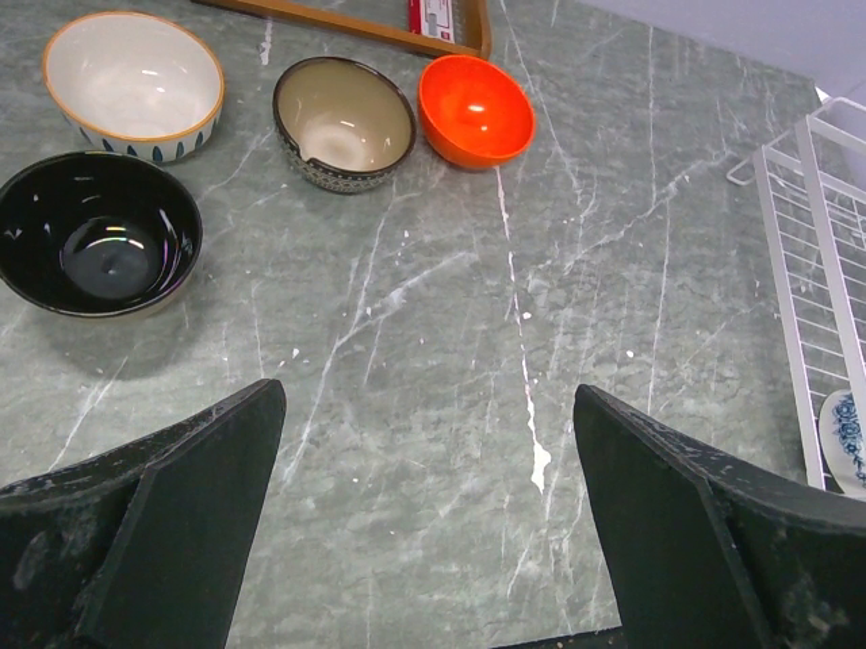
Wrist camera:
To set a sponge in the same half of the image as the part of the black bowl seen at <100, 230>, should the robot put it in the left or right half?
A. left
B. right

A. left

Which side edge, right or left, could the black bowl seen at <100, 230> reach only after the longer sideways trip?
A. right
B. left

A. right

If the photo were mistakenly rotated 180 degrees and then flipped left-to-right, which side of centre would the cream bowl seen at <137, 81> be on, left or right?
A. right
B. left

B. left

